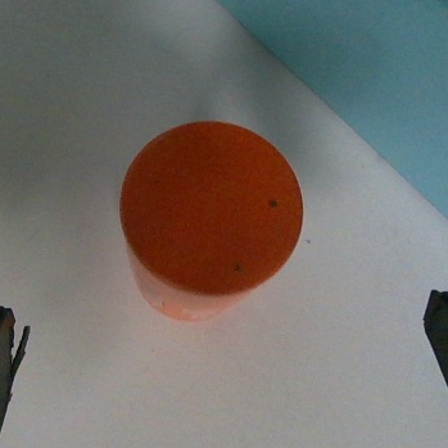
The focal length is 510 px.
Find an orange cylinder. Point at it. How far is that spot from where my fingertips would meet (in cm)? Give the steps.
Where the fingertips would meet: pixel (198, 312), depth ≈ 10.0 cm
Orange cylinder: pixel (211, 209), depth ≈ 12.6 cm
Forward = object depth - fingertip depth = 12.6 - 10.0 = 2.6 cm
Right of the fingertips ≈ 0.5 cm
Down from the fingertips ≈ -1.9 cm
Distance = √(forward² + right² + down²) = √(2.6² + 0.5² + (-1.9)²) = 3.3 cm
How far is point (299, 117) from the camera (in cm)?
22.7
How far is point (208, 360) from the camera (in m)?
0.19
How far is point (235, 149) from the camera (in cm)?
13.2
